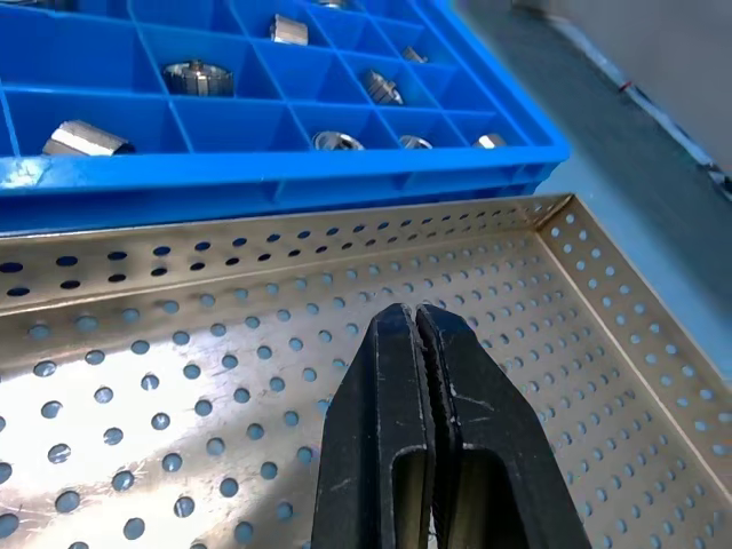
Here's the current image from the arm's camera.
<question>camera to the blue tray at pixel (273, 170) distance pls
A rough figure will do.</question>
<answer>17 centimetres, roughly.</answer>
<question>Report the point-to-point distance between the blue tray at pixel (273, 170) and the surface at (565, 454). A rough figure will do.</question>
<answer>Looks like 19 centimetres.</answer>
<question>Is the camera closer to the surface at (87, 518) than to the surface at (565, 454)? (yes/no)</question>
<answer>Yes</answer>
